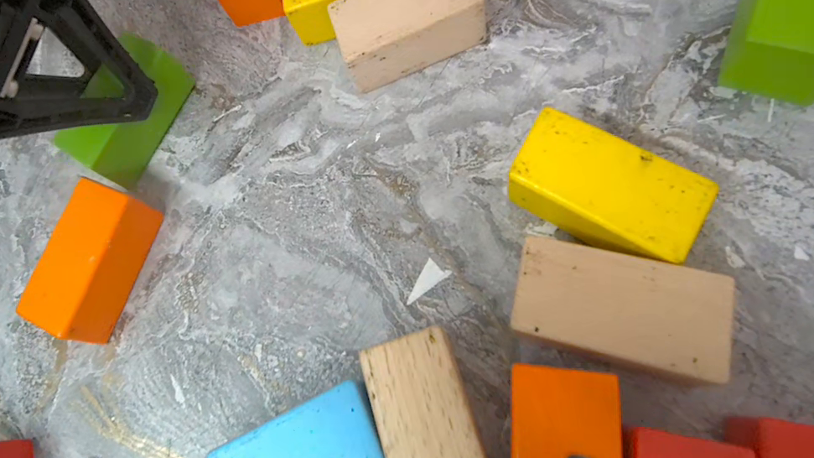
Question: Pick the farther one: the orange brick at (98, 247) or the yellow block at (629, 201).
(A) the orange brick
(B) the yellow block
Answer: A

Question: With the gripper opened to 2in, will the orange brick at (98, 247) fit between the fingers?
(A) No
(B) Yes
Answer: B

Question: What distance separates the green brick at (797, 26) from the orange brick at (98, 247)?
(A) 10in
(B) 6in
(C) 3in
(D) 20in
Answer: A

